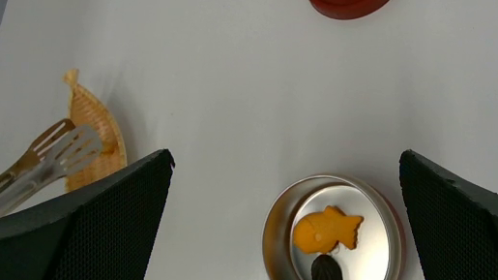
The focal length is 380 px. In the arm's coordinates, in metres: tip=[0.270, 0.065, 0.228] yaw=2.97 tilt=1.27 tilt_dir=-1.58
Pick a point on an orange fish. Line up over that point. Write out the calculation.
Orange fish: at (318, 232)
Where the gripper would land: (391, 202)
Error right in the picture ≈ -0.065 m
Error up in the picture ≈ -0.022 m
Picture right, in the arm's axes = (cos(yaw), sin(yaw)) = (cos(2.97), sin(2.97)) = (-0.985, 0.171)
Picture up, in the arm's axes = (-sin(yaw), cos(yaw)) = (-0.171, -0.985)
Move = error right * picture right + error up * picture up = -0.065 * (-0.985, 0.171) + (-0.022) * (-0.171, -0.985) = (0.068, 0.011) m
Goal = tip + move = (0.270, 0.065) + (0.068, 0.011) = (0.338, 0.076) m
Distance to move = sqrt(0.068^2 + 0.011^2) = 0.069 m
Lined up already (within 0.02 m)? 0.069 >= 0.02, so no
